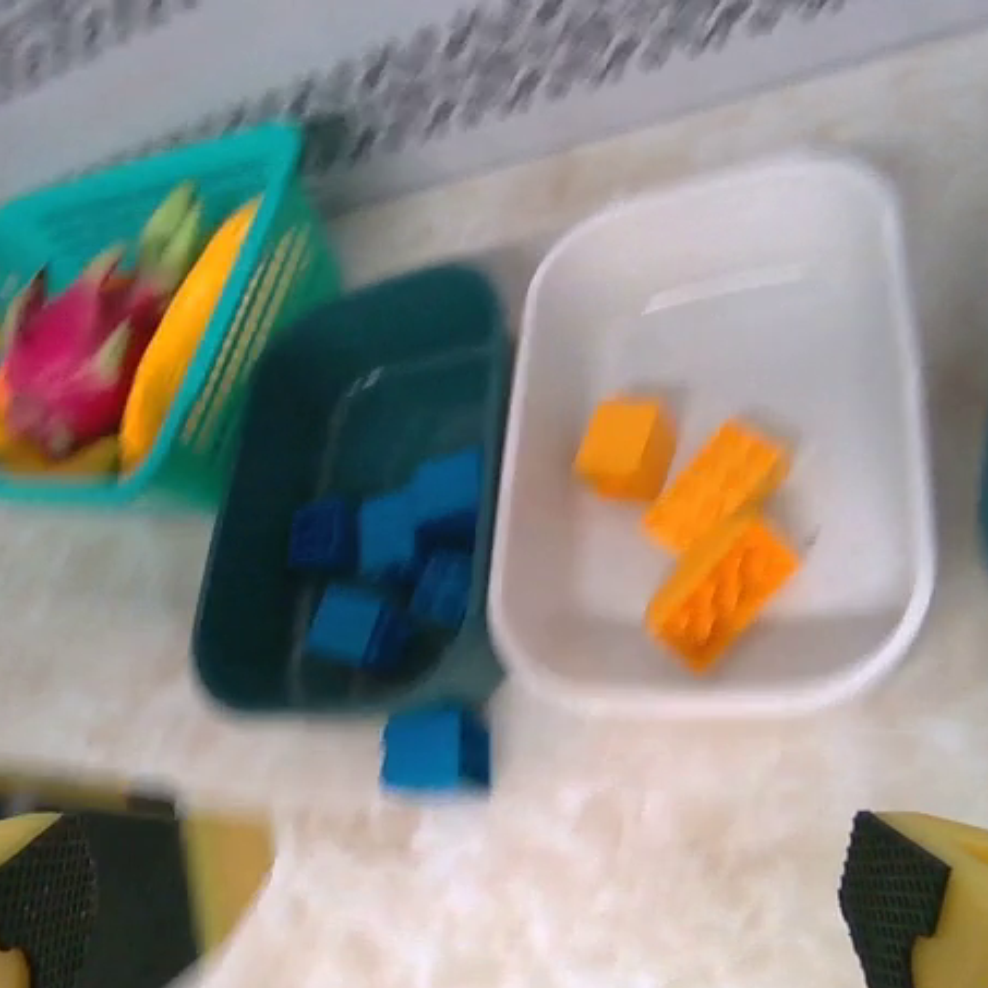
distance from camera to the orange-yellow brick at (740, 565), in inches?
approximately 13.7 in
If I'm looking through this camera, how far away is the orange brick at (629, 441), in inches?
approximately 15.3 in
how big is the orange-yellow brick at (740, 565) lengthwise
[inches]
approximately 2.5 in
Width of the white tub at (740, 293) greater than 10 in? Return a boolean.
false
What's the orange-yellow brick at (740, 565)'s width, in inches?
approximately 1.4 in
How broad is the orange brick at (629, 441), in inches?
approximately 1.6 in
